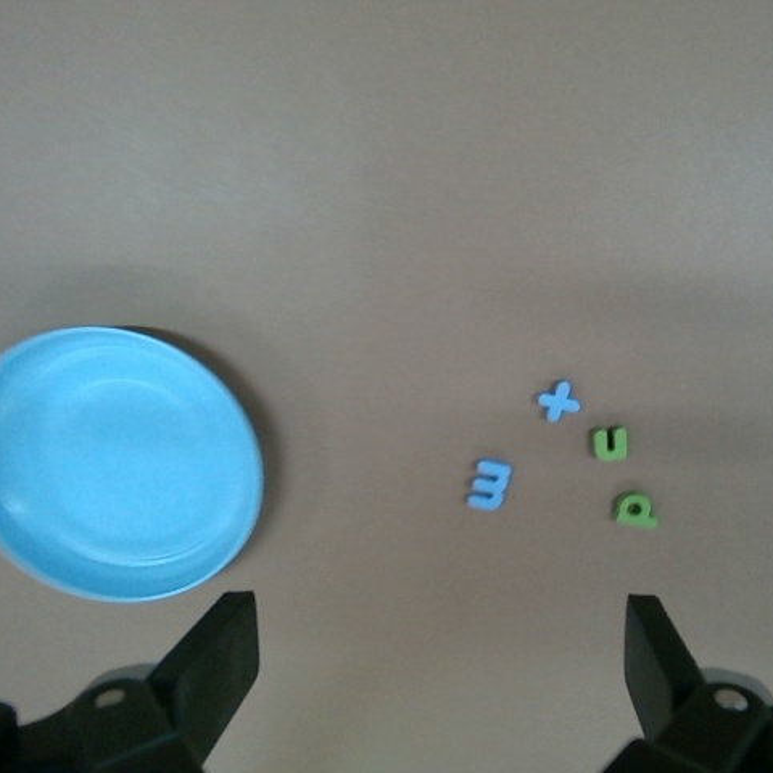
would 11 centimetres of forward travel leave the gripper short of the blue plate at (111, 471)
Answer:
Yes.
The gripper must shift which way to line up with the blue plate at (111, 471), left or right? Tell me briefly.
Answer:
For the blue plate at (111, 471), it's left.
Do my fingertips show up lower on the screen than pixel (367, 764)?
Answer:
No.
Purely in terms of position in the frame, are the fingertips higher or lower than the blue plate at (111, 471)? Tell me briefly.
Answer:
In the frame, the fingertips appear lower than the blue plate at (111, 471).
